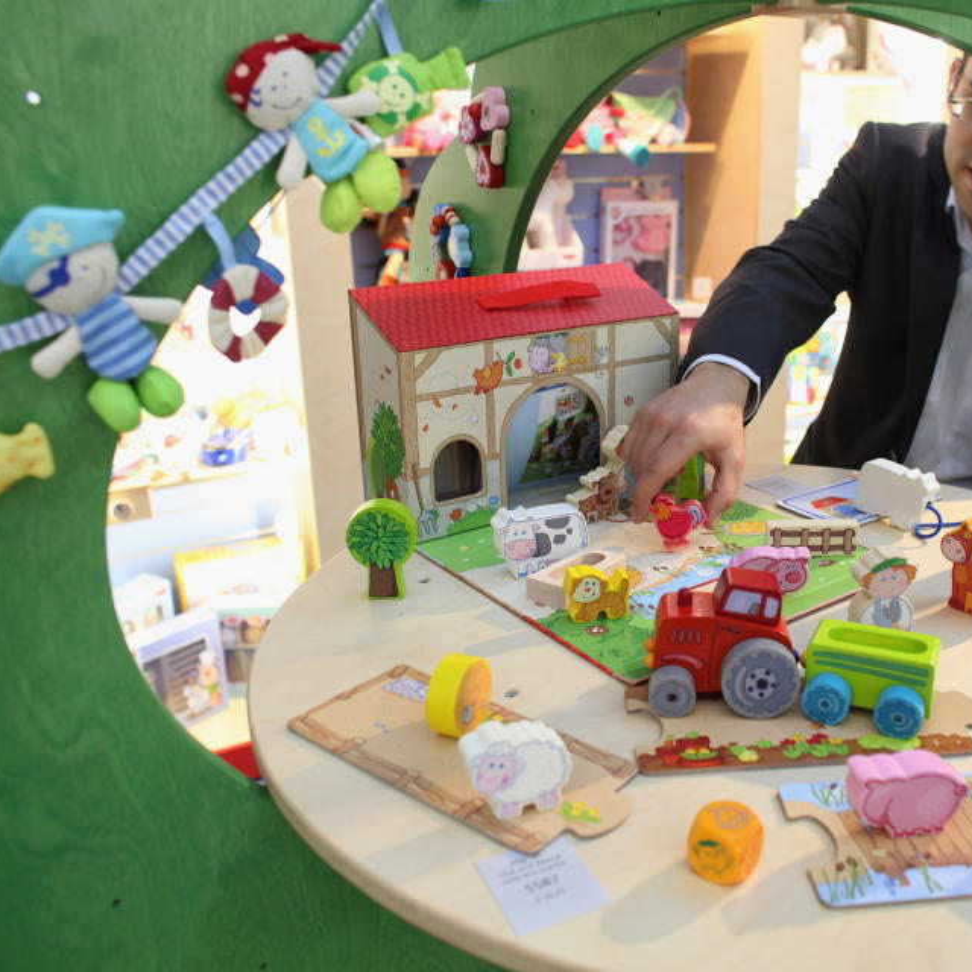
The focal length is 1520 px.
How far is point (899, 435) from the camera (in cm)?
173.3
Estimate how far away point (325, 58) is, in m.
0.961
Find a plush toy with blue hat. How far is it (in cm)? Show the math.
Pixel: (93, 309)
Edges: (32, 210), (158, 415)
Apparent size = √((158 − 32)² + (415 − 210)²) = 241 px
Physical size ≈ 14.4 cm
Depth = focal length × physical size ÷ apparent size = 1520 × 14.4 ÷ 241 = 90.8 cm
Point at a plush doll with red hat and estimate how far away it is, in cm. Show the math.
Pixel: (315, 128)
Edges: (252, 44), (377, 211)
Apparent size = √((377 − 252)² + (211 − 44)²) = 209 px
Physical size ≈ 13.1 cm
Depth = focal length × physical size ÷ apparent size = 1520 × 13.1 ÷ 209 = 95.3 cm
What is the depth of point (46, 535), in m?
0.962
